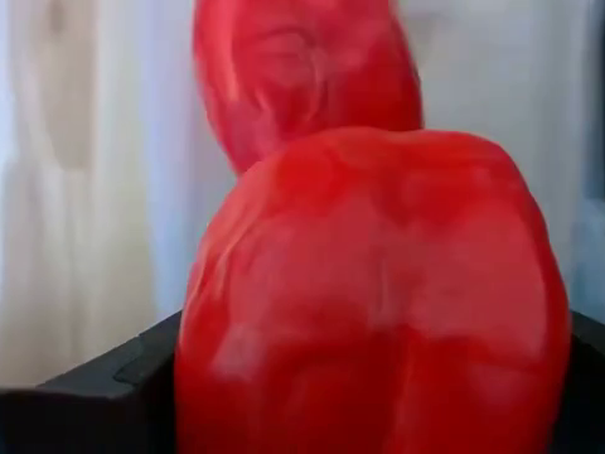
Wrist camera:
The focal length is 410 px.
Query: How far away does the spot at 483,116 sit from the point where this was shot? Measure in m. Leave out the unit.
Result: 0.192
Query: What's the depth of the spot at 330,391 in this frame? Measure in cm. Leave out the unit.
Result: 6.1
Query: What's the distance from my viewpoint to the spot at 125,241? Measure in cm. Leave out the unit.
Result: 20.6
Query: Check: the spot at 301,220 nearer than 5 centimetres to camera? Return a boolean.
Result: False
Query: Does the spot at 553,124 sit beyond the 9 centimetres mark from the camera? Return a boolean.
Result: True
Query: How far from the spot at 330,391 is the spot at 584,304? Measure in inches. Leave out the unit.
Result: 7.0
